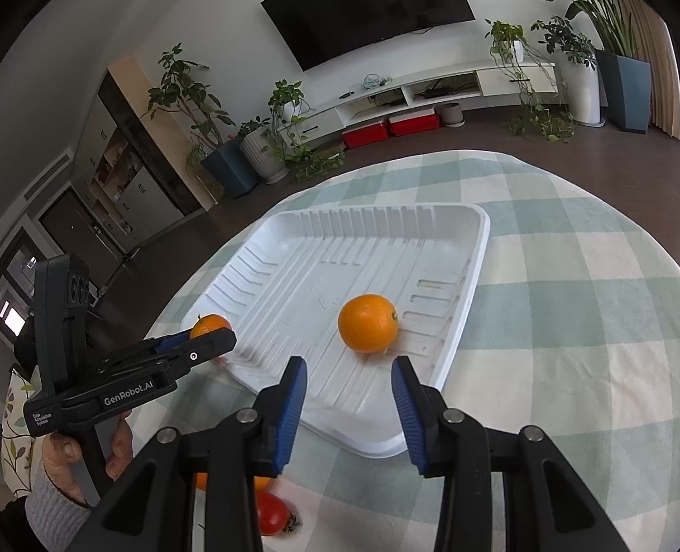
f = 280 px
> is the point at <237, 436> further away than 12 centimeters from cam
no
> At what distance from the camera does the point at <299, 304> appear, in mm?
257 millimeters
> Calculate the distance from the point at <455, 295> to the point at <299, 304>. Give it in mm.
140 millimeters
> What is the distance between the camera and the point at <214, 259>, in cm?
44.1 centimeters
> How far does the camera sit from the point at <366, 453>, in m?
0.113 meters
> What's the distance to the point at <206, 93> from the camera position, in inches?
78.4 inches
